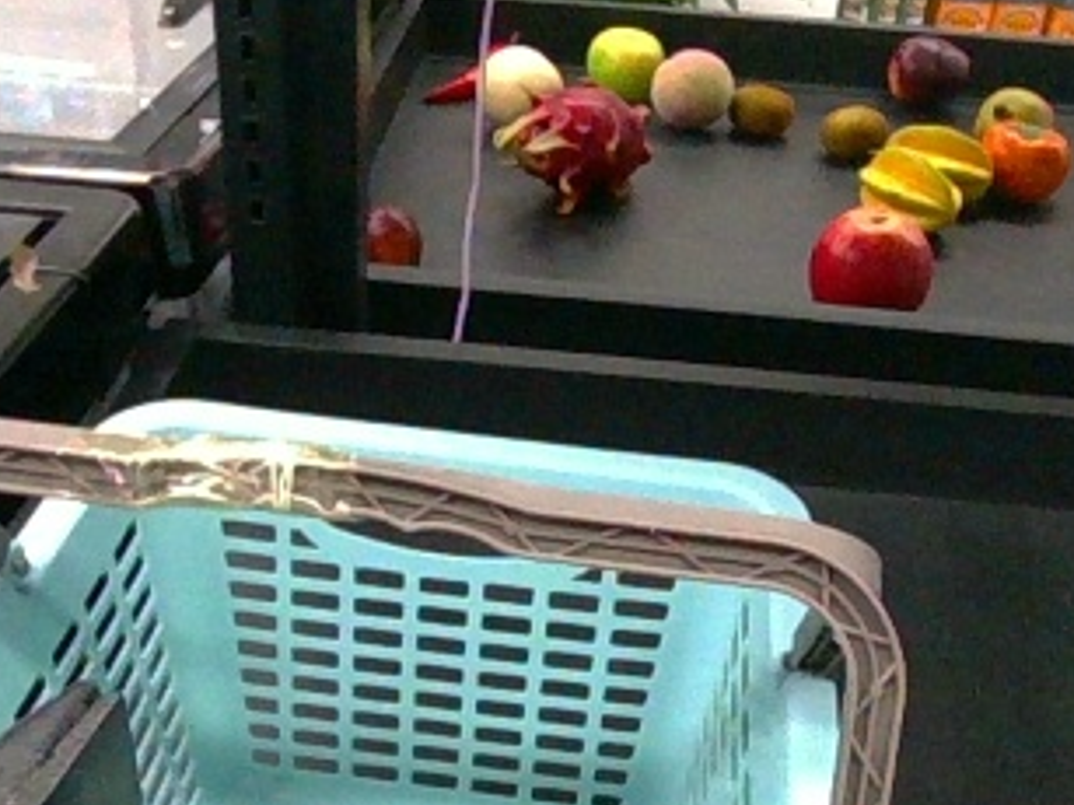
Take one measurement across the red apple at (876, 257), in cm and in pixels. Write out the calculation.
True size ≈ 9.3 cm
Opposite edges: (814, 252), (932, 263)
Size in pixels = √((932 - 814)² + (263 - 252)²) = 119 px
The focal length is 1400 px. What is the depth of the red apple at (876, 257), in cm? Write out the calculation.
Depth = focal length × true size / size in pixels = 1400 × 9.3 / 119 = 109.4 cm
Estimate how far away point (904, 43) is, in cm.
156.9
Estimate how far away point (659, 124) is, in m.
1.51
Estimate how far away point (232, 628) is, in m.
0.62
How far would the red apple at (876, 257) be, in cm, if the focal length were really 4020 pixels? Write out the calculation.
Depth = focal length × true size / size in pixels = 4020 × 9.3 / 119 = 314.2 cm
